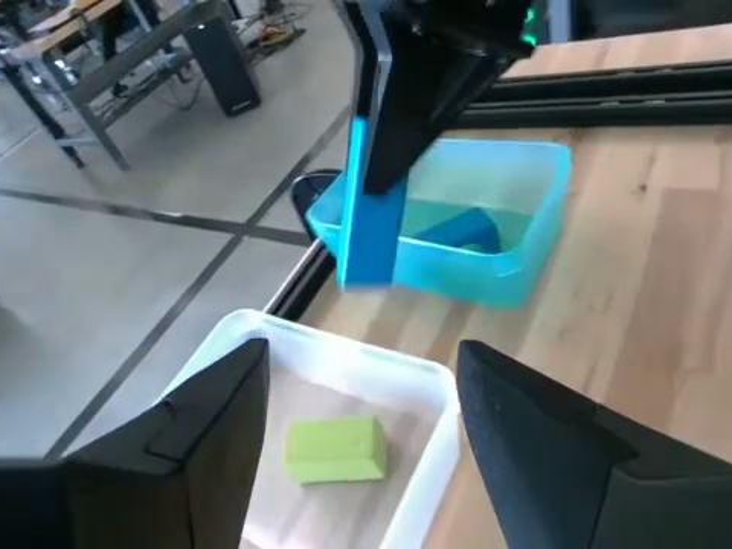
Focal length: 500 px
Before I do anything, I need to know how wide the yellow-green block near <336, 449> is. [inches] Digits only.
1.5

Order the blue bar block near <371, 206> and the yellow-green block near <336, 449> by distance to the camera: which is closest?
blue bar block

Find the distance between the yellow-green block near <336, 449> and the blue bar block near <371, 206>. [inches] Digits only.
6.9

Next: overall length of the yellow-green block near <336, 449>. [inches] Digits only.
2.6

